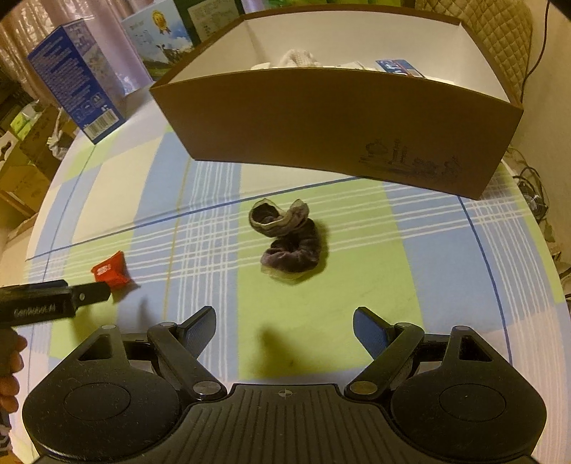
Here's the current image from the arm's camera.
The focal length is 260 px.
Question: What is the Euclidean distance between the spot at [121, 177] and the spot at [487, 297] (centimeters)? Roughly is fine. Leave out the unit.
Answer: 52

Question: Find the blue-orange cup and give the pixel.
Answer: no blue-orange cup visible

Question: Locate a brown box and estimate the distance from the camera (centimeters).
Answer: [338, 121], 21 cm

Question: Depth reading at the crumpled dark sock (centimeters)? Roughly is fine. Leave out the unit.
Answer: 23

